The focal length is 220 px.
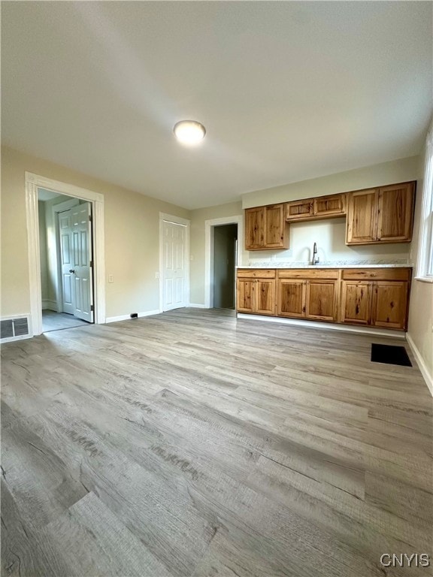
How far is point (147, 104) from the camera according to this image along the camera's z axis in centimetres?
209

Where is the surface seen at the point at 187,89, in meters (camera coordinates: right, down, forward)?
(-0.25, -1.70, 1.91)

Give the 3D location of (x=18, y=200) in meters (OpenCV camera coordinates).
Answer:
(-2.55, -1.13, 2.90)

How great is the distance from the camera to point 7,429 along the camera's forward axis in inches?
50.4

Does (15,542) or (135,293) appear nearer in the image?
(15,542)

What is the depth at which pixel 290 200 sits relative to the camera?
4.05 m

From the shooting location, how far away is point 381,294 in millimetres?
3158

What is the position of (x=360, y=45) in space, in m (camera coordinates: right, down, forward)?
(1.00, -1.68, 1.56)

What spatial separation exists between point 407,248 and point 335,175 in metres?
1.55

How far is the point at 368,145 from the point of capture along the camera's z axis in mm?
2801

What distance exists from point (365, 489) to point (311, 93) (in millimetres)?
2750

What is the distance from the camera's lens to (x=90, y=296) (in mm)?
3930

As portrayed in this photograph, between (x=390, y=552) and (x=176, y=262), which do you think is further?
(x=176, y=262)

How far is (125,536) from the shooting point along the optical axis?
762 mm

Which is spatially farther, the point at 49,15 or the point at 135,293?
the point at 135,293

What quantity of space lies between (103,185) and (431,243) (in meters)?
4.61

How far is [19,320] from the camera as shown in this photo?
296 centimetres

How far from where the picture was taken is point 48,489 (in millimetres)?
929

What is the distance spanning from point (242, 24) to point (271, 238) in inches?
121

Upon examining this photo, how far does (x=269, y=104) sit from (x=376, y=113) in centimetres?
110

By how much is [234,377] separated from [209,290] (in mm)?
3772

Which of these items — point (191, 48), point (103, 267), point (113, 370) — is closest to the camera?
point (191, 48)

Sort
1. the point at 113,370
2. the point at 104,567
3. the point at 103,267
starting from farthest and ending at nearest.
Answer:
1. the point at 103,267
2. the point at 113,370
3. the point at 104,567
